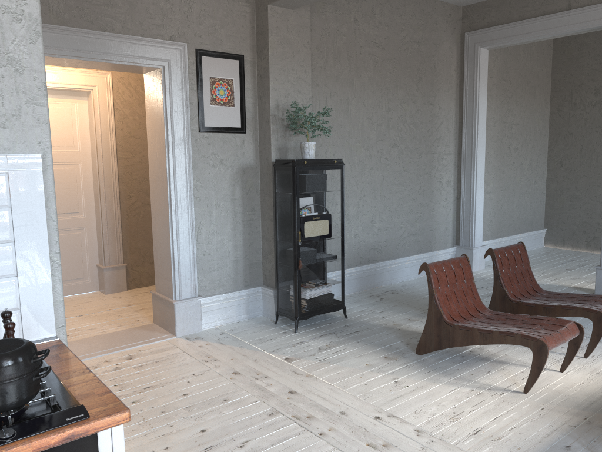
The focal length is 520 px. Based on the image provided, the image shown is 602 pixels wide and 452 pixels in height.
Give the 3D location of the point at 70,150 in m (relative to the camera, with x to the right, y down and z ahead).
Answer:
(-2.70, -0.80, 5.55)

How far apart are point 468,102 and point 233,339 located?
4.17 metres

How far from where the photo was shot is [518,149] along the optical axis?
25.0 feet

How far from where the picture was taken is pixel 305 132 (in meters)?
4.51

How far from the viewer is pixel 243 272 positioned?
4778 mm

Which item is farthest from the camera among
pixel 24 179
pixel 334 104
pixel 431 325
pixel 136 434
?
pixel 334 104

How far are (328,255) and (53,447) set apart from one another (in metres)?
3.43

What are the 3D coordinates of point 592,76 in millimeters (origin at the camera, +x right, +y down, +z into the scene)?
(3917, -2180, 7587)

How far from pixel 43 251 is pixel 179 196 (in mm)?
2459

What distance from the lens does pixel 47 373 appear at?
133 cm

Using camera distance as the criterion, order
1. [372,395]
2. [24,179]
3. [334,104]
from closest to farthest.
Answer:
[24,179] < [372,395] < [334,104]

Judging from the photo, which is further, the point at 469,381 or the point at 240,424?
the point at 469,381

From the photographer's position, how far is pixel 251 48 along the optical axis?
181 inches

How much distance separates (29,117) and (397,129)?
4.57 metres

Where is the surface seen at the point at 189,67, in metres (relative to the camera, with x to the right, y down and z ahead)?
(-1.10, -1.29, 4.25)

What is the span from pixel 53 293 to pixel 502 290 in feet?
11.3

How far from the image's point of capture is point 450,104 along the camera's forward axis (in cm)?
651

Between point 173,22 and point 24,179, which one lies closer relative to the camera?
point 24,179

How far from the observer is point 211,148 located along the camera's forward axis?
14.6 ft

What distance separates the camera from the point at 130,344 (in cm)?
418

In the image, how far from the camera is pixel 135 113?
5.79 metres

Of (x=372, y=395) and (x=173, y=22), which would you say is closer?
(x=372, y=395)

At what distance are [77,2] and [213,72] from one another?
1.11 m
